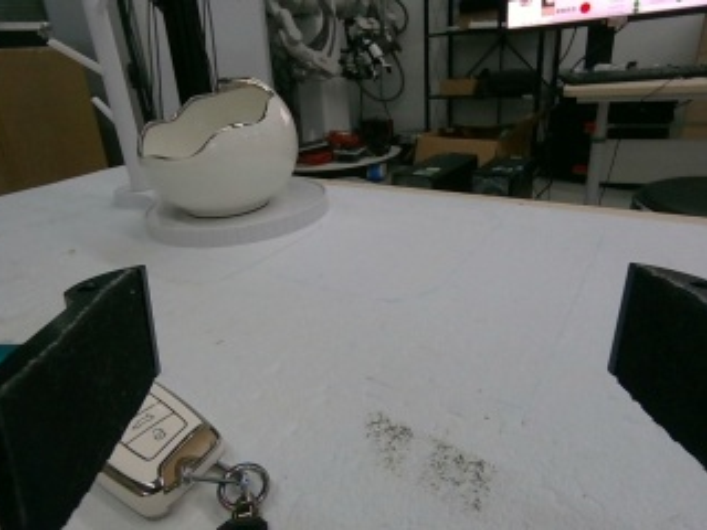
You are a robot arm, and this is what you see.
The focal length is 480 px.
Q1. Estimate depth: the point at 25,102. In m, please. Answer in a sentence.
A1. From the viewpoint of this photo, the point at 25,102 is 1.357 m away.

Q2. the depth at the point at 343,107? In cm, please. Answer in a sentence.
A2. The camera is separated from the point at 343,107 by 345.8 cm.

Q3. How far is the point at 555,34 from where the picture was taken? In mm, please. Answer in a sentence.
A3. The range from the camera to the point at 555,34 is 2847 mm.

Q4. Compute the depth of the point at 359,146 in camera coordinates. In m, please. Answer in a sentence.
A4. The point at 359,146 appears at a camera distance of 3.415 m.

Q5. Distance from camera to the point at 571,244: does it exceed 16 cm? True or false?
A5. true

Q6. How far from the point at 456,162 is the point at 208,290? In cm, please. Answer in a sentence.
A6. The direct distance between the point at 208,290 and the point at 456,162 works out to 167.0 cm.

